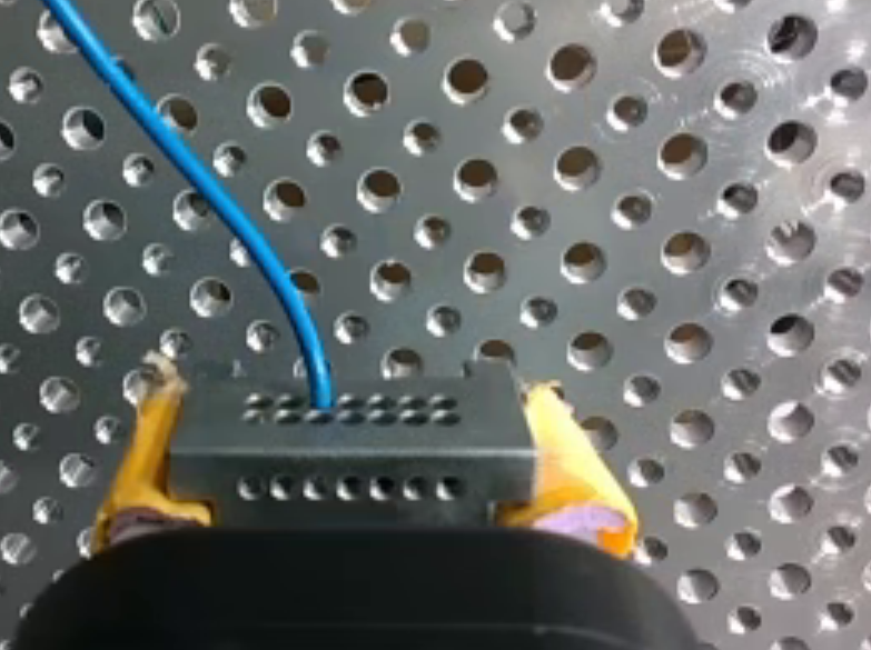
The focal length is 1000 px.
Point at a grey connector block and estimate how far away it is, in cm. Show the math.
Position in the image: (415, 455)
Edge pixels: (171, 445), (532, 445)
Span in the image = 532 − 171 = 361 px
Physical span ≈ 4.0 cm
Depth = focal length × physical span ÷ span in the image = 1000 × 4.0 ÷ 361 = 11.1 cm
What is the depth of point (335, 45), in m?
0.200
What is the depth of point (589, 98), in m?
0.198
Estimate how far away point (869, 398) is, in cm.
21.2
